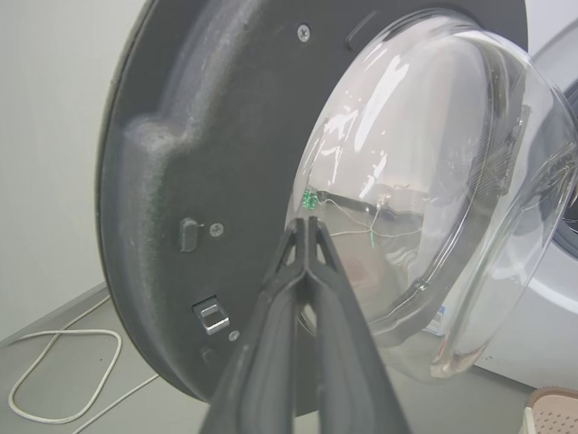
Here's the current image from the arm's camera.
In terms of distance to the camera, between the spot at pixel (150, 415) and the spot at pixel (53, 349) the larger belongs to the spot at pixel (53, 349).
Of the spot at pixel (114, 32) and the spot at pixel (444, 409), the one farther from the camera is the spot at pixel (114, 32).
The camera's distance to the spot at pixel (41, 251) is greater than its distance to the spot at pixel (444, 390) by 20.2 centimetres.
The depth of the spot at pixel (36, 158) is 70.6 centimetres.
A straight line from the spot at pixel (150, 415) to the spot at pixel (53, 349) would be 36.0 centimetres long.
